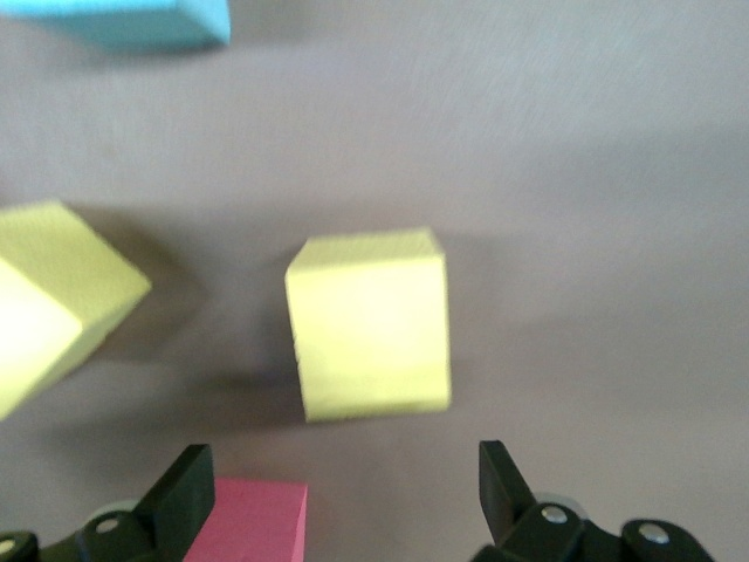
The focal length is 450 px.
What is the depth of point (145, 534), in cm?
10.6
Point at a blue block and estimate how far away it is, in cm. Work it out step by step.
Position in the image: (115, 24)
Endpoints: (47, 25), (229, 25)
Apparent size = 229 − 47 = 182 px
Physical size ≈ 6.5 cm
Depth = focal length × physical size ÷ apparent size = 450 × 6.5 ÷ 182 = 16.1 cm
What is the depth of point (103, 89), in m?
0.204
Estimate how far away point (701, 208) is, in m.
0.219
